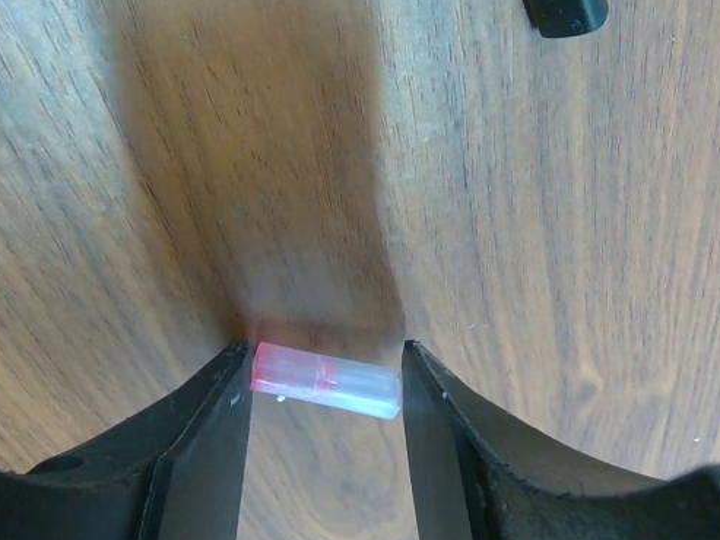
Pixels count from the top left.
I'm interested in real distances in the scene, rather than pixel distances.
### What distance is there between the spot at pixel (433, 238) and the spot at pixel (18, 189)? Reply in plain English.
The vector from the spot at pixel (433, 238) to the spot at pixel (18, 189) has a length of 91mm.

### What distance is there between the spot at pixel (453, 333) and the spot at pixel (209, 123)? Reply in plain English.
The vector from the spot at pixel (453, 333) to the spot at pixel (209, 123) has a length of 86mm.

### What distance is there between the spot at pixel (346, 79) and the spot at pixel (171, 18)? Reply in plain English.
The vector from the spot at pixel (346, 79) to the spot at pixel (171, 18) has a length of 34mm.

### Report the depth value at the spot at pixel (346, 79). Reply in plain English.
Relative to the camera, the spot at pixel (346, 79) sits at a depth of 113mm.

